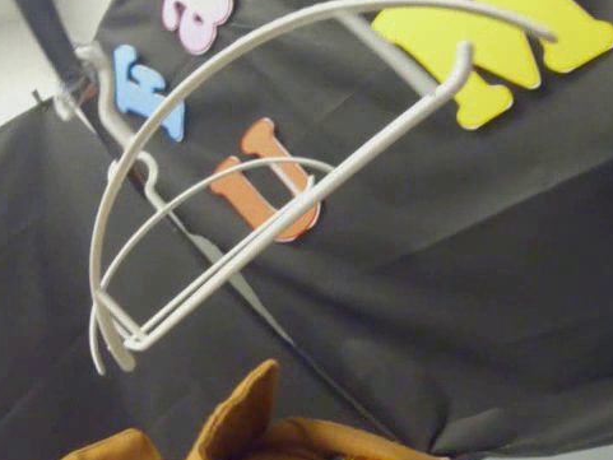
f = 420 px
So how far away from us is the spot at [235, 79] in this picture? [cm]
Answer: Around 88.6 cm.
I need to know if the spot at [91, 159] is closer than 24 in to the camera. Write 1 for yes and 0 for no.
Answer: 0
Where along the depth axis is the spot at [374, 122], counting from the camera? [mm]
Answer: Estimated at 748 mm.
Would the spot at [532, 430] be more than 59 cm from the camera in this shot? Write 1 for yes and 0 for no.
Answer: 1
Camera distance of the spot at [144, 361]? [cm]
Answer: The spot at [144, 361] sits about 99.5 cm away.
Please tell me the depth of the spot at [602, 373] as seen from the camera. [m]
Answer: Close to 0.698 m.
